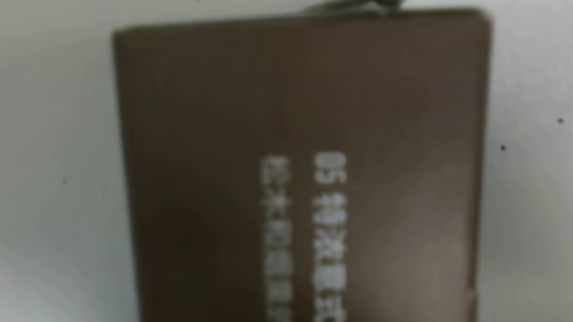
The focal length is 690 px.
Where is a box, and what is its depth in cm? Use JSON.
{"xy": [308, 278], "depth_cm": 7.5}
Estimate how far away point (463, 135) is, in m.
0.071
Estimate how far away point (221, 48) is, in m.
0.069
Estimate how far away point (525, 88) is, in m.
0.130
